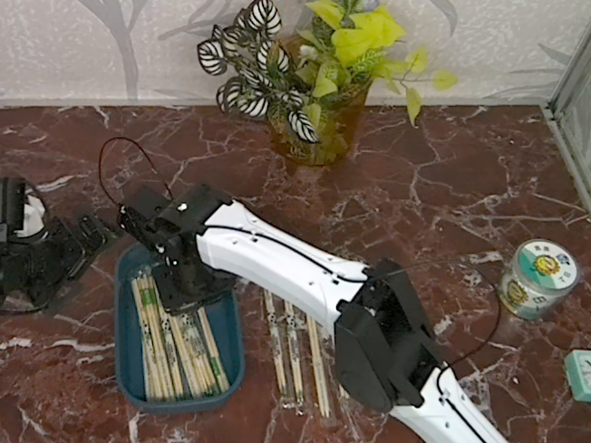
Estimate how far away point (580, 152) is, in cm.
121.4
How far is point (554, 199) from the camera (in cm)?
110.2
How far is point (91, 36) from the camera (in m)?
1.16
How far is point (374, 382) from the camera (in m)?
0.61
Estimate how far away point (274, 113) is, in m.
0.99
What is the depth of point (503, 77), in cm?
123.5
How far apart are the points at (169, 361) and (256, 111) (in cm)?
38.1
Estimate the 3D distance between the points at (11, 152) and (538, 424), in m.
0.91
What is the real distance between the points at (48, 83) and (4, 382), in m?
0.56
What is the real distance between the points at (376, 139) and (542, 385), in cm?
47.2
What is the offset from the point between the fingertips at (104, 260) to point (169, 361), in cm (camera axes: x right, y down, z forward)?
8.2, 14.2, 3.1
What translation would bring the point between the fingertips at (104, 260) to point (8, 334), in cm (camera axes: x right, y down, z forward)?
-14.7, 11.5, 6.9
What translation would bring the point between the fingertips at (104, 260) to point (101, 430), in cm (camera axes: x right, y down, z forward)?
-0.2, 21.7, -1.7
